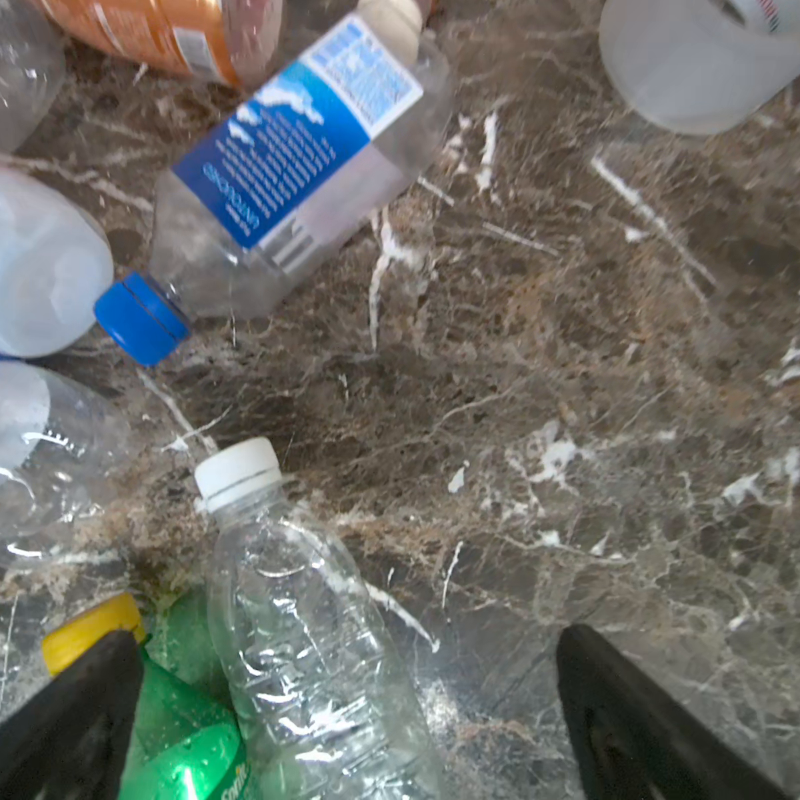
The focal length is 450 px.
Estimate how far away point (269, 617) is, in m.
0.169
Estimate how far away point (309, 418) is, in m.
0.202
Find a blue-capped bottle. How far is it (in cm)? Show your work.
Pixel: (333, 137)
Edges: (113, 337), (434, 44)
Span in pixels = sqrt((434 - 113)**2 + (337 - 44)**2) = 435 px
Actual span ~ 16.2 cm
Depth = focal length * actual span / span in pixels = 450 * 16.2 / 435 = 16.8 cm
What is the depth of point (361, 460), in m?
0.201
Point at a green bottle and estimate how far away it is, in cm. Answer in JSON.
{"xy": [187, 754], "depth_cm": 15.1}
